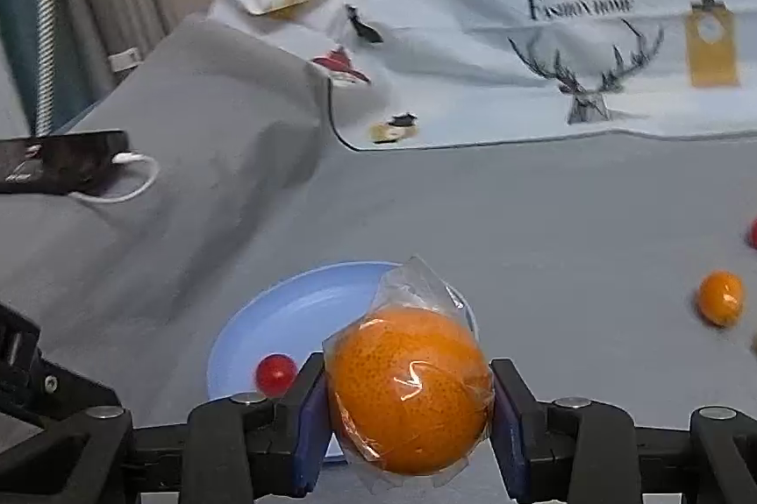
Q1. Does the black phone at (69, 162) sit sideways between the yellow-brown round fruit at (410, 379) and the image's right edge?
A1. no

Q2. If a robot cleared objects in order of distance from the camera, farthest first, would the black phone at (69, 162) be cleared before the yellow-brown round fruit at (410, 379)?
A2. yes

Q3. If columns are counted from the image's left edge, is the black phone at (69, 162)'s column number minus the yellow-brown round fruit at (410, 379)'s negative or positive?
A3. negative

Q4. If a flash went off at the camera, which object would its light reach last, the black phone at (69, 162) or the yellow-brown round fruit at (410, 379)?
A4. the black phone

